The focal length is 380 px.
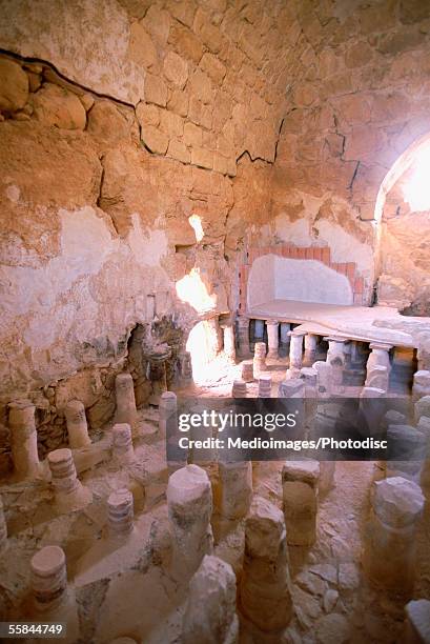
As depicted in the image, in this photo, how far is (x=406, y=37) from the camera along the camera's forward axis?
447 cm

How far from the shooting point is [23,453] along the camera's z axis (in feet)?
8.80

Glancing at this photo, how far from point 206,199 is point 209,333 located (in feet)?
5.37

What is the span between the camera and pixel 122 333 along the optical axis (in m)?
3.57

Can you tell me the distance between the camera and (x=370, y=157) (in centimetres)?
502

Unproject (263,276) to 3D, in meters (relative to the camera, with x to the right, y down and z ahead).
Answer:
(0.72, -0.68, 5.64)

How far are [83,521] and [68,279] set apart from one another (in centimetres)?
174

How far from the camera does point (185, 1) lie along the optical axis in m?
3.31

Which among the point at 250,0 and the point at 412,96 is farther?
the point at 412,96

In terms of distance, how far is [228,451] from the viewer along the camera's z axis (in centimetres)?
244

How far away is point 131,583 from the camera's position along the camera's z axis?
6.36 feet

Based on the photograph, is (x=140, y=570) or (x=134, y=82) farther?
(x=134, y=82)

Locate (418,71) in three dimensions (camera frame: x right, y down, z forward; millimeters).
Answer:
(2447, -3009, 4559)

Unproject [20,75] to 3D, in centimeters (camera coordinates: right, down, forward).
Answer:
(-125, -159, 245)

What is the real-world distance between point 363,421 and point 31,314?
2.60 metres

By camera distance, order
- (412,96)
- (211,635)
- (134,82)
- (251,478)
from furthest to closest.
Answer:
(412,96)
(134,82)
(251,478)
(211,635)

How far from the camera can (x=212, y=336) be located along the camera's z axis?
16.2 ft

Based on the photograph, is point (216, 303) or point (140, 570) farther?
point (216, 303)

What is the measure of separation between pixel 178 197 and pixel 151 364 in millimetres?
1752

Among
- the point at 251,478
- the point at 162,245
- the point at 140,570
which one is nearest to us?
the point at 140,570

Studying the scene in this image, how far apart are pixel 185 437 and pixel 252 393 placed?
4.13 feet

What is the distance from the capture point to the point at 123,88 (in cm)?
311

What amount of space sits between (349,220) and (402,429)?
3674 mm
